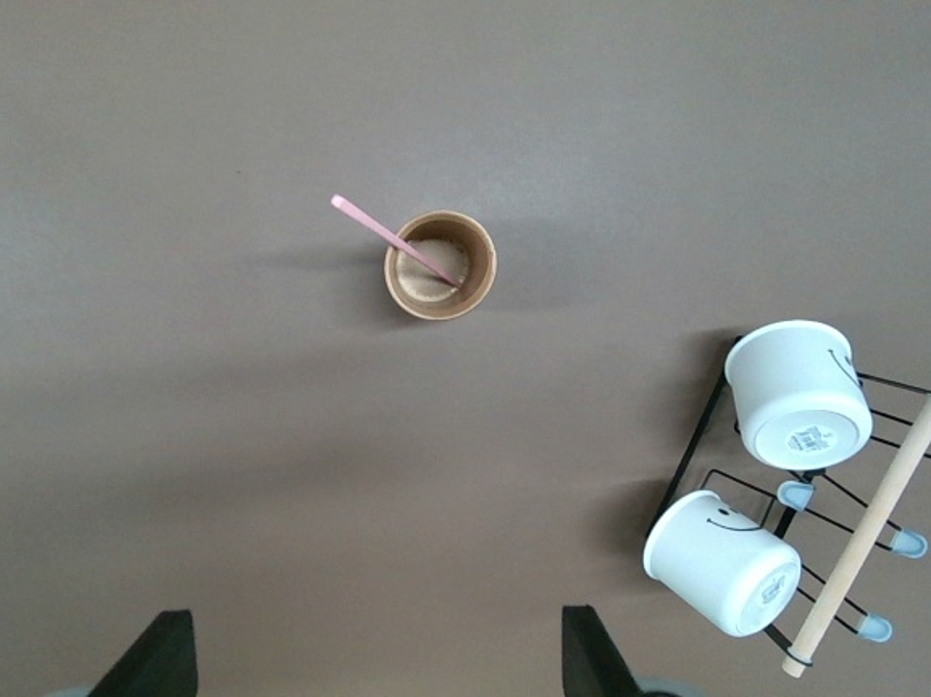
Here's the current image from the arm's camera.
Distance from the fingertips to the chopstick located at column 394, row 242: 12.8 inches.
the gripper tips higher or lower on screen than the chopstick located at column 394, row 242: Lower.
